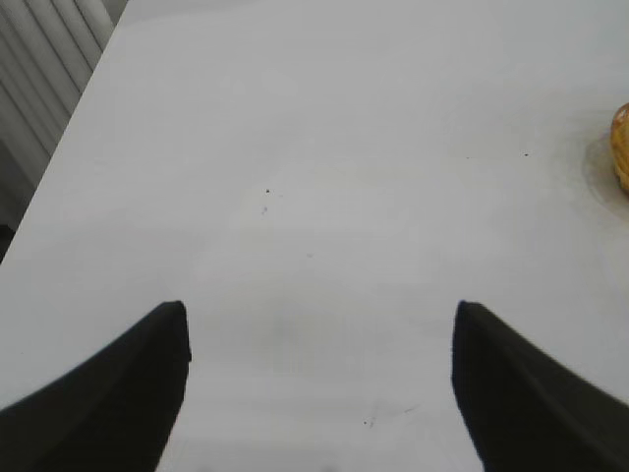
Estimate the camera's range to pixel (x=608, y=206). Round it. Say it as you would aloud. forty-three centimetres
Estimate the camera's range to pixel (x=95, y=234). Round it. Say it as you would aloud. forty-four centimetres
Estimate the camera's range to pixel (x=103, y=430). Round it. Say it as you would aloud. eight centimetres
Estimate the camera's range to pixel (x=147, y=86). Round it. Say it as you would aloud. fifty-four centimetres
